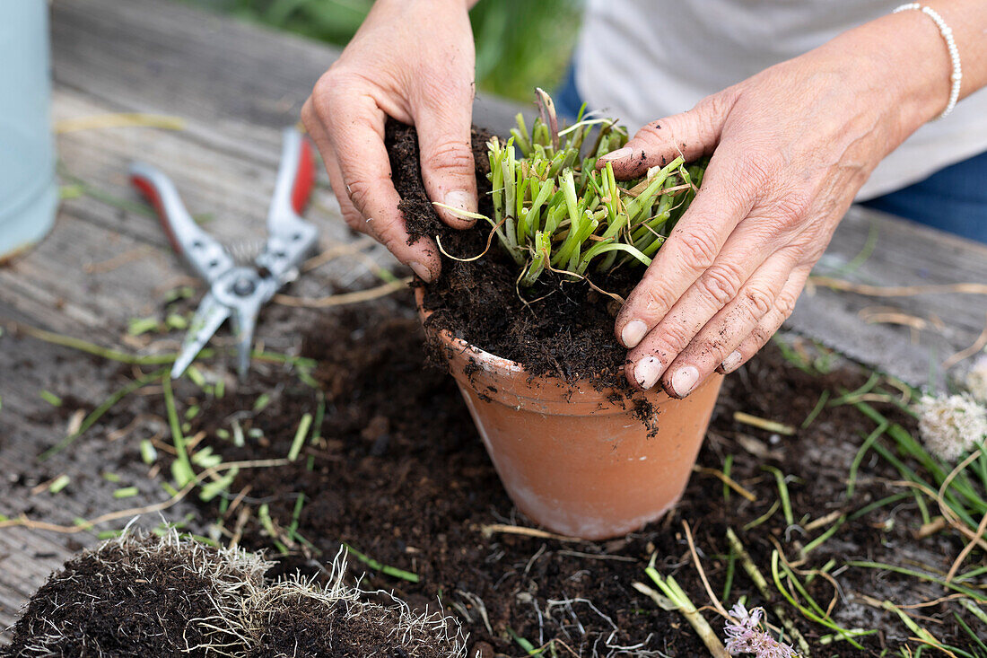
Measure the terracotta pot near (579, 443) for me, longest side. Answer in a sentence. The span of the terracotta pot near (579, 443) along its longest direction is 142 mm.
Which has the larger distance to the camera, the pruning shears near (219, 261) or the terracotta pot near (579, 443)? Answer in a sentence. Of the pair the pruning shears near (219, 261) and the terracotta pot near (579, 443), the one farther out is the pruning shears.
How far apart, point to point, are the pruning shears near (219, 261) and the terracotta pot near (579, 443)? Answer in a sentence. The straight-line distance between the pruning shears near (219, 261) and the terracotta pot near (579, 443) is 280 mm.
